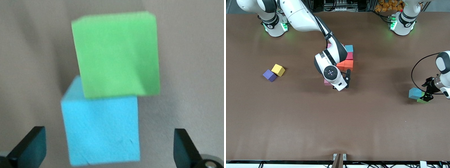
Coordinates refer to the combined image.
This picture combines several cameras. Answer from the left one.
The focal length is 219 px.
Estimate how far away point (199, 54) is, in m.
0.224
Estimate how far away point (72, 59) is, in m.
0.221
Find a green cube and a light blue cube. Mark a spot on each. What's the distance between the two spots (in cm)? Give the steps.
Green cube: at (116, 55), depth: about 16.1 cm
Light blue cube: at (102, 125), depth: about 17.3 cm
Offset across the image: about 5.7 cm
Depth offset = 17.3 - 16.1 = 1.2 cm
Straight-line distance = sqrt(offset across the image^2 + depth offset^2) = sqrt(5.7^2 + 1.2^2) = 5.8 cm
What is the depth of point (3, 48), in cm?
21.6
